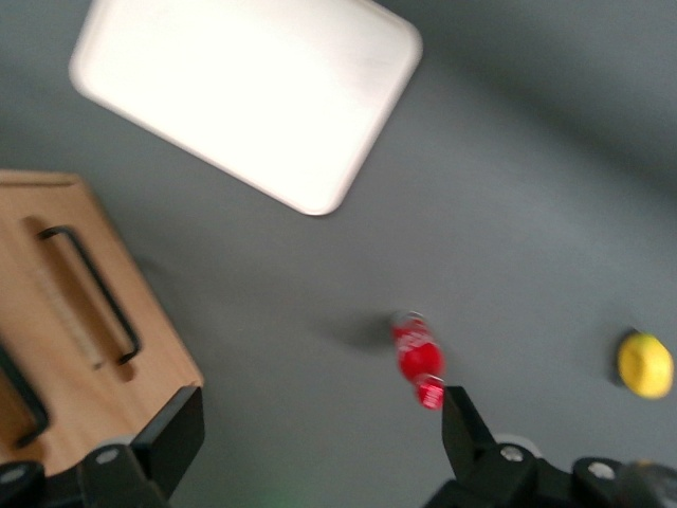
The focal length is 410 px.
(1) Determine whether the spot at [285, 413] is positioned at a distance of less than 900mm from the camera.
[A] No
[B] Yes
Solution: [B] Yes
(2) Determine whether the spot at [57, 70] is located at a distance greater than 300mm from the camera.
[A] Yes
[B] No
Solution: [A] Yes
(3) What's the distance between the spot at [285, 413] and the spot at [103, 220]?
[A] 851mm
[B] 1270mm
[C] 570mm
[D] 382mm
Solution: [D] 382mm
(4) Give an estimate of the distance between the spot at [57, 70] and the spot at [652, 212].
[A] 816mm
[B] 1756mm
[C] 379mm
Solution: [A] 816mm
